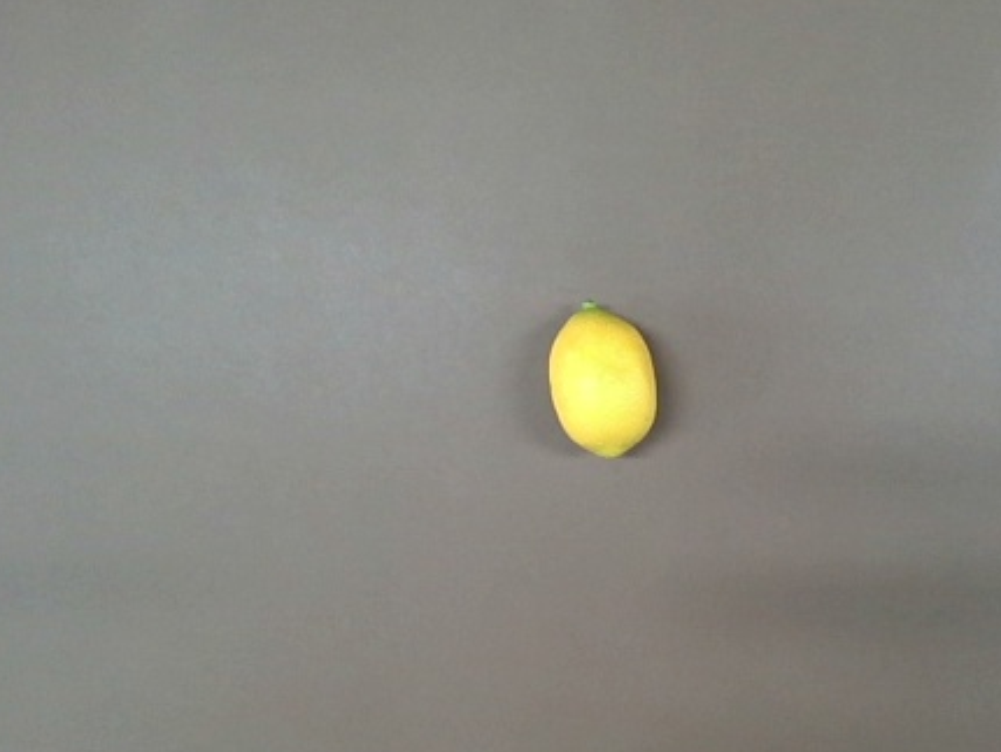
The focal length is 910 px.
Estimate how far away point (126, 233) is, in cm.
55.9
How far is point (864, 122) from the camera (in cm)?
55.0
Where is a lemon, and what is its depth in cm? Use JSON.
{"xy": [606, 378], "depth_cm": 52.3}
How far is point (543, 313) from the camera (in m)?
0.57
